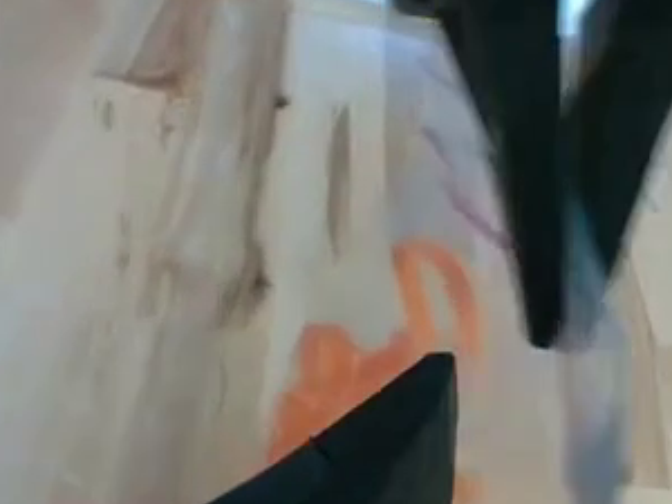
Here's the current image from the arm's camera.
What distance is the point at x=142, y=478 from the camera at?
(a) 12.1 cm (b) 23.0 cm
b
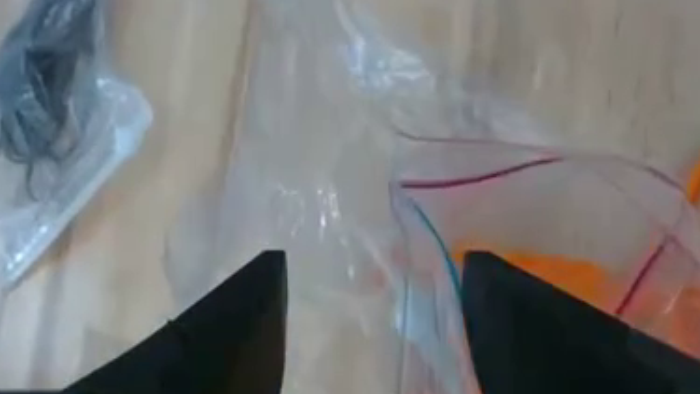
What distance is the point at x=389, y=305 from the camera at?
(a) 21.4 cm (b) 98.7 cm (c) 35.7 cm (d) 59.3 cm
a
